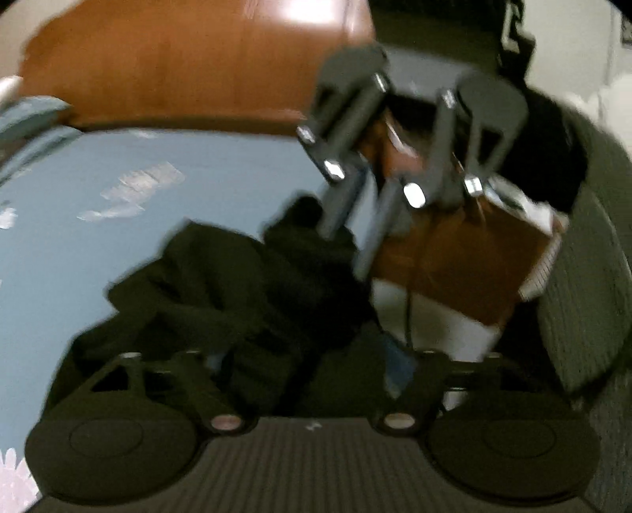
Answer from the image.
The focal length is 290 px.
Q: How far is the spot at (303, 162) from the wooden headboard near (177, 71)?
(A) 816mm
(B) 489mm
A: B
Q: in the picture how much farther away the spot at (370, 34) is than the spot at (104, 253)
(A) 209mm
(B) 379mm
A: A
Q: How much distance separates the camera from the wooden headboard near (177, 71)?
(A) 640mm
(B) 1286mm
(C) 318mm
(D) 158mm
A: A
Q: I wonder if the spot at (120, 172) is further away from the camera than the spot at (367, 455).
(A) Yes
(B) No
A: A
